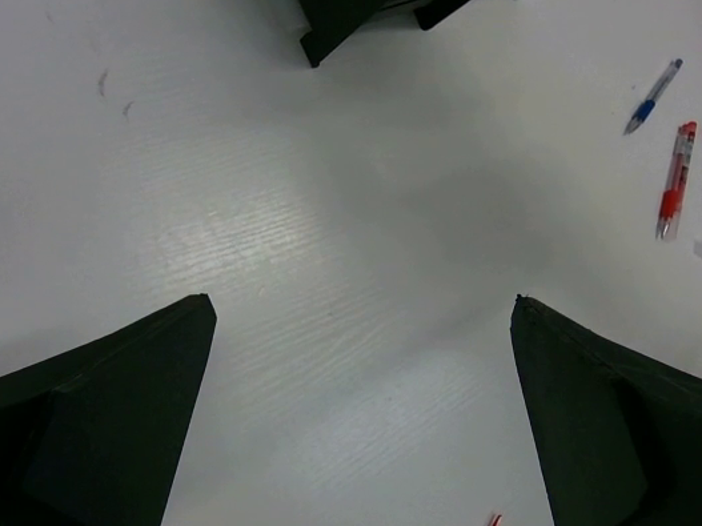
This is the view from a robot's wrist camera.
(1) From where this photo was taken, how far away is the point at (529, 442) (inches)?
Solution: Roughly 15.5 inches
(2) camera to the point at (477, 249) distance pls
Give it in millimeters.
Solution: Roughly 383 millimeters
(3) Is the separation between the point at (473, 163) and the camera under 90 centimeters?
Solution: Yes
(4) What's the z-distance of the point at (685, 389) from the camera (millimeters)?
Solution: Roughly 78 millimeters
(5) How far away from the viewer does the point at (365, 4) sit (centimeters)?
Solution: Roughly 26.6 centimeters
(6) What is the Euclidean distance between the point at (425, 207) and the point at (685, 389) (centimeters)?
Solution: Roughly 29.1 centimeters
